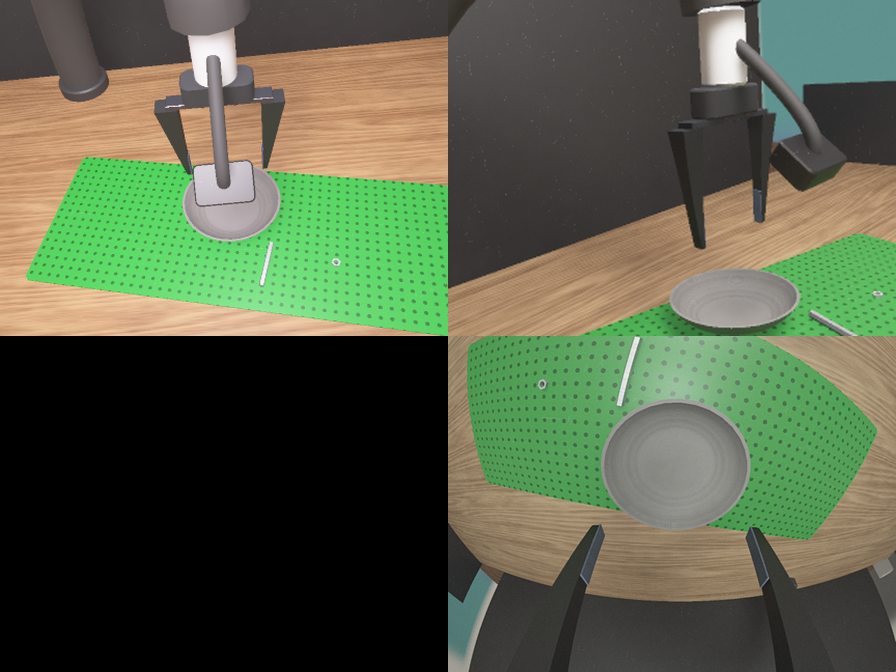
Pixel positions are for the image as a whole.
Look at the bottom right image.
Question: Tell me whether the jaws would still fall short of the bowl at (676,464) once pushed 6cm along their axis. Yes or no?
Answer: Yes.

